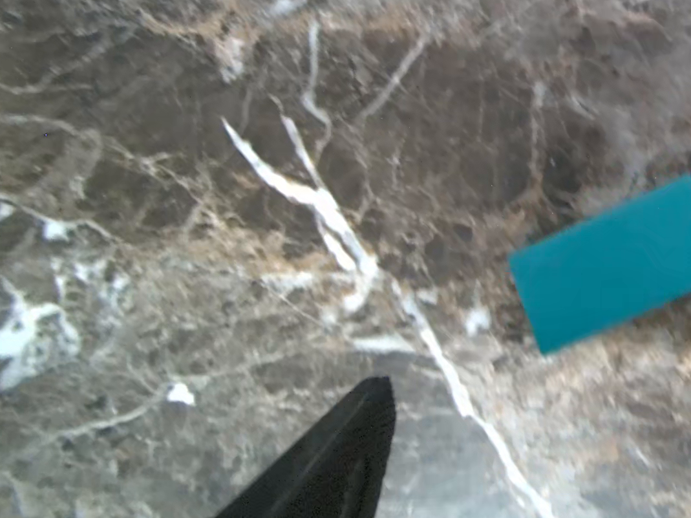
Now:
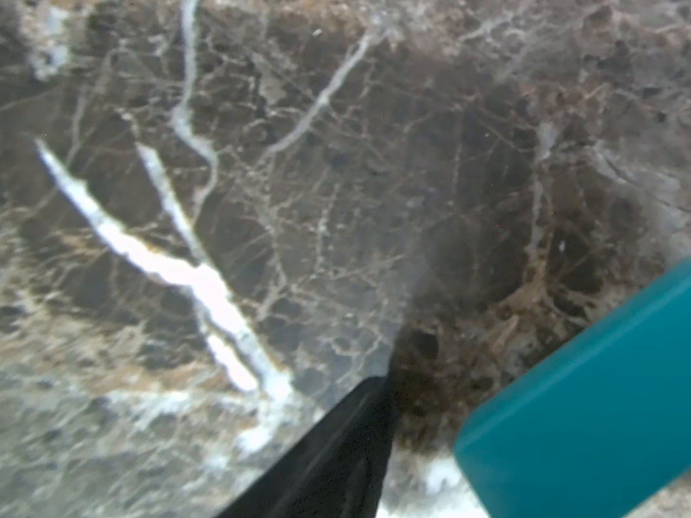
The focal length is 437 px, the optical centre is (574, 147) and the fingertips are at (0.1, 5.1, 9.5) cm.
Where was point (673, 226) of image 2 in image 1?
[628, 143]
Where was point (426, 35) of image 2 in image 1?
[459, 34]
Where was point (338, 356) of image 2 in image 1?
[407, 244]
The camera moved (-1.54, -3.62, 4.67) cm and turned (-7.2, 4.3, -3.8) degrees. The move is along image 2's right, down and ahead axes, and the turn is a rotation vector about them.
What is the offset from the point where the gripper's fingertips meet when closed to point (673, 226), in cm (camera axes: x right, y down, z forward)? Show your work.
Same point in image 1: (628, 143)
Lens distortion: small
Without the rotation = (628, 143) rotated by (7.2, -4.3, 3.8) degrees = (597, 90)
Parallax in y = 90 − 226 = -136 px
Pixels from centre = 90 − 147 = -57 px
Depth = (focal length × move down − pixels from centre × move ahead) ÷ parallax = (437 × (-3.62) − (-57) × 4.67) ÷ (-136) = (-1581.94 − (-266.19)) ÷ (-136) = -1315.75 ÷ (-136) = 9.7 cm
Right of the camera = (x − centre x) × depth ÷ focal length = (673 − 574) × 9.7 ÷ 437 = 2.2 cm
Down from the camera = (y − centre y) × depth ÷ focal length = (226 − 147) × 9.7 ÷ 437 = 1.8 cm
From the fingertips = (right, down, depth) − fingertips = (2.2, 1.8, 9.7) − (0.1, 5.1, 9.5) = (2.1, -3.3, 0.2) cm
Is that point where the fingertips would close? no
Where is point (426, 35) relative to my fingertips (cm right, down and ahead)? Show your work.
Same point in image 1: (459, 34)
Lens distortion: small
Without the rotation = (459, 34) rotated by (7.2, -4.3, 3.8) degrees = (427, -39)
Parallax in y = -39 − 35 = -74 px
Pixels from centre = -39 − 147 = -186 px
Depth = (focal length × move down − pixels from centre × move ahead) ÷ parallax = (437 × (-3.62) − (-186) × 4.67) ÷ (-74) = (-1581.94 − (-868.62)) ÷ (-74) = -713.32 ÷ (-74) = 9.6 cm
Right of the camera ≈ -3.3 cm
Down from the camera ≈ -2.3 cm
From the fingertips = (right, down, depth) − fingertips = (-3.3, -2.3, 9.6) − (0.1, 5.1, 9.5) = (-3.4, -7.4, 0.1) cm
Is that point where the fingertips would close? no
